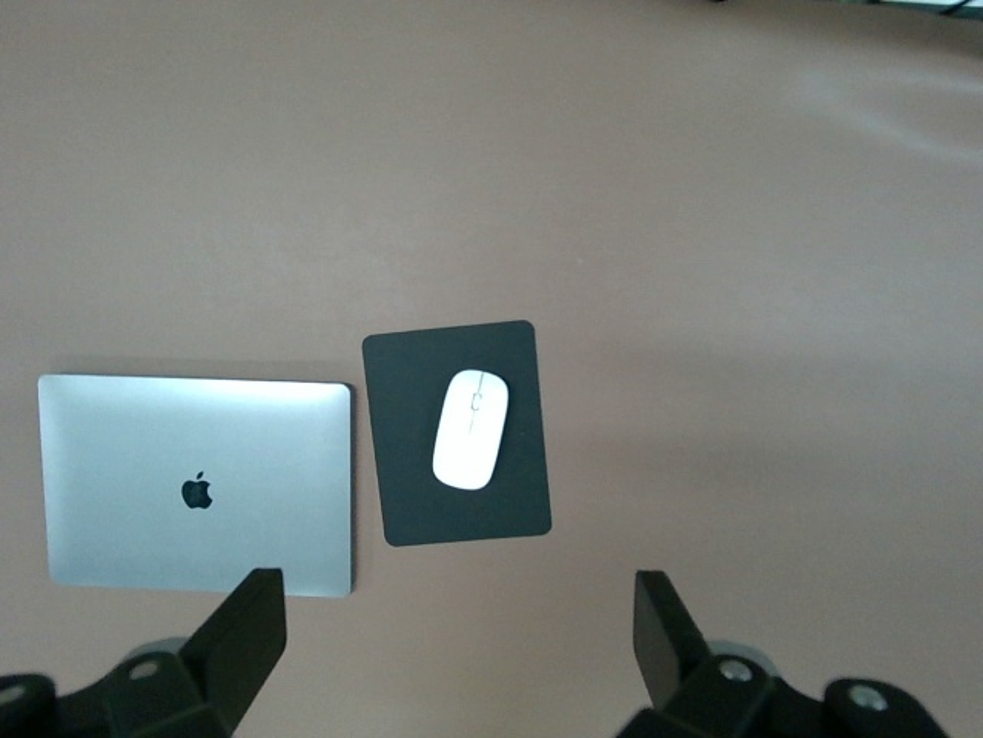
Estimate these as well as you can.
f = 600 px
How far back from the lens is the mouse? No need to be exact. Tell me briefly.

The distance from the camera to the mouse is 55 centimetres.

